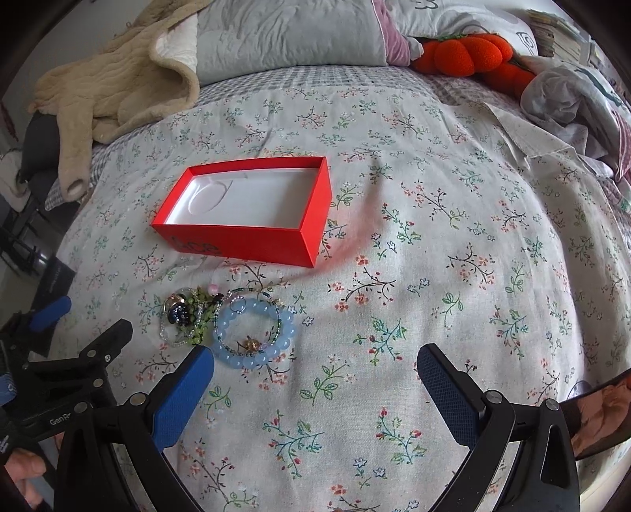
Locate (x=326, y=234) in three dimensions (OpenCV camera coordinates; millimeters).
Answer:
(10, -44, 246)

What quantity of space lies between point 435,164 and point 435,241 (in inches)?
5.11

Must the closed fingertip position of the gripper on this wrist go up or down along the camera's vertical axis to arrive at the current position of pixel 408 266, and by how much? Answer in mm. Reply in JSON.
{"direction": "up", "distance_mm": 46}

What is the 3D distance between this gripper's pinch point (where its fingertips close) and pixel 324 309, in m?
0.081

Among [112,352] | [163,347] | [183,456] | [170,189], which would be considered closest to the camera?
[112,352]

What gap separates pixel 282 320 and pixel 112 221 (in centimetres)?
38.0

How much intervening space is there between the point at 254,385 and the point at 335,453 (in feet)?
0.279

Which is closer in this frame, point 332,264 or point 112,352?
point 112,352

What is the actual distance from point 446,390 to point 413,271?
0.503 feet

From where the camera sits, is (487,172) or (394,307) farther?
(487,172)

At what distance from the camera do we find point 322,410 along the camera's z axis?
164mm

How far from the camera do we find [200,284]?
23.5 cm

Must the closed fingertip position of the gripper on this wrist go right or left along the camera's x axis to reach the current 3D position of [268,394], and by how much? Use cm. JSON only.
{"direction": "left", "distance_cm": 3.9}

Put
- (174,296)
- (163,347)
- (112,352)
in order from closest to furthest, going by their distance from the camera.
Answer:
1. (112,352)
2. (163,347)
3. (174,296)

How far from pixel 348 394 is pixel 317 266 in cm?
11.6

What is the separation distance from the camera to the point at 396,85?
0.371 metres

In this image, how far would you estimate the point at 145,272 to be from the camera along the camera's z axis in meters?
0.254

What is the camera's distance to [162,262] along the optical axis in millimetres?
262

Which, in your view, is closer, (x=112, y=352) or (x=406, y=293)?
(x=112, y=352)

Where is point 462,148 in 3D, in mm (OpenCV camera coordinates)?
(243, -215, 309)

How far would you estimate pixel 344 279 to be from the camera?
0.695 ft

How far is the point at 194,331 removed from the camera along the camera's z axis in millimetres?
207

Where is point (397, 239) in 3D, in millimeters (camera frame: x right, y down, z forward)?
(78, -37, 226)

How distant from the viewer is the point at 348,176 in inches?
10.97

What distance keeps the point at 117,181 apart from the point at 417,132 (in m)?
0.658

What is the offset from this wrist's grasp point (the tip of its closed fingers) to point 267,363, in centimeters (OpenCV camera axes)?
(-4.1, 3.5, 6.1)

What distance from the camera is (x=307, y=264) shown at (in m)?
0.223
